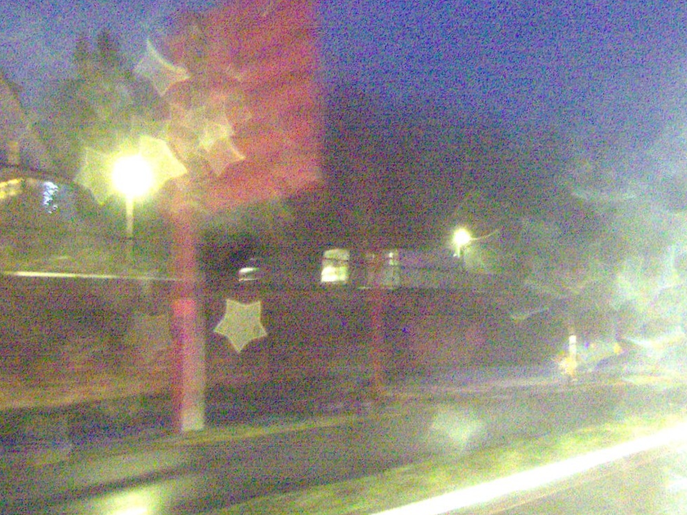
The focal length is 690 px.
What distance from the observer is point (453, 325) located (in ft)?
109

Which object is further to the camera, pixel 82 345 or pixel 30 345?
pixel 82 345

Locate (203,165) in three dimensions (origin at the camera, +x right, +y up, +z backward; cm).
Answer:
(-183, 116, -895)

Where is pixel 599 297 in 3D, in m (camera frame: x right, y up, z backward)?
(16.09, -2.54, -45.63)

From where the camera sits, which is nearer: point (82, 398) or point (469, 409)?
point (469, 409)

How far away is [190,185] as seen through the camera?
8.66 metres

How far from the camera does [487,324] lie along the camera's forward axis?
37.3 m

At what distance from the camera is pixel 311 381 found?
64.3ft

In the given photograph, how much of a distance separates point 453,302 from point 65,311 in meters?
22.5

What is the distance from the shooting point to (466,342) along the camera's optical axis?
113 ft

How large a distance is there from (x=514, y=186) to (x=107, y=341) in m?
68.3

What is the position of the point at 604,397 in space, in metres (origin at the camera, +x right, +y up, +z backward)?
(4.85, -2.55, -13.32)

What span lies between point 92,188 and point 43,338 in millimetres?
23910

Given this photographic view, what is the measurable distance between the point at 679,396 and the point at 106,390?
11559mm

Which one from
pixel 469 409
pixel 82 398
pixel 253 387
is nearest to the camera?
pixel 469 409

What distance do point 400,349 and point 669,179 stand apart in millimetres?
39175

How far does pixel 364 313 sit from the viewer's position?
2564cm

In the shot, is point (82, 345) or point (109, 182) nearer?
point (82, 345)

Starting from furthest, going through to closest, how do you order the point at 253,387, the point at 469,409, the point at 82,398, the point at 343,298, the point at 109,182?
the point at 109,182
the point at 343,298
the point at 253,387
the point at 82,398
the point at 469,409

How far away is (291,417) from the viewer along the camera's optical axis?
1067 cm

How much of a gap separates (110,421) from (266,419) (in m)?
2.56

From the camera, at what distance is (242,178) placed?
834 cm

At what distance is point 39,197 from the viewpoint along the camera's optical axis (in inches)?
1238
